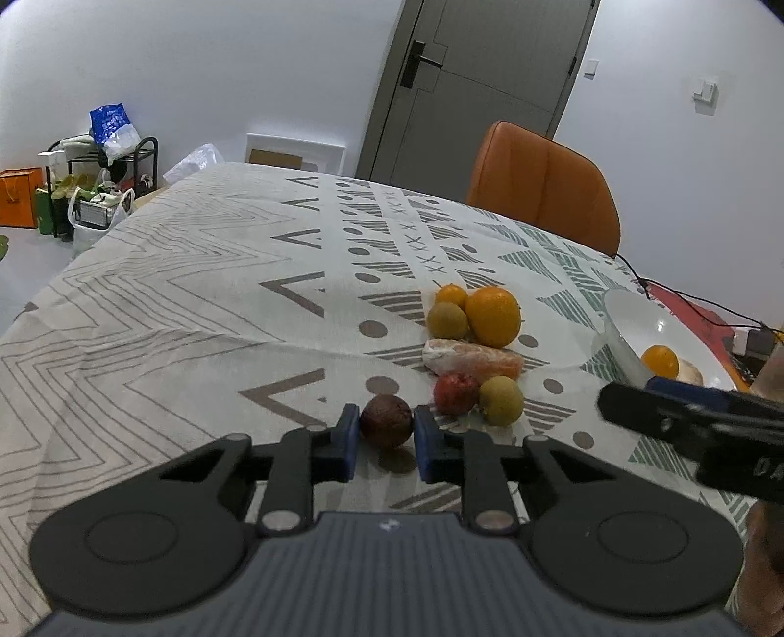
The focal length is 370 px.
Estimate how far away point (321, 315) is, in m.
0.226
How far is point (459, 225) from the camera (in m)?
0.426
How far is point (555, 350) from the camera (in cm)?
27.0
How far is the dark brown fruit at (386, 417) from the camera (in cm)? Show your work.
Physical size ~ 2.3 cm
Edge pixels: (386, 394), (386, 450)
Size in pixels = 450 - 394 = 56 px
Distance from the camera = focal length * physical size / size in pixels = 370 * 2.3 / 56 = 15.2 cm
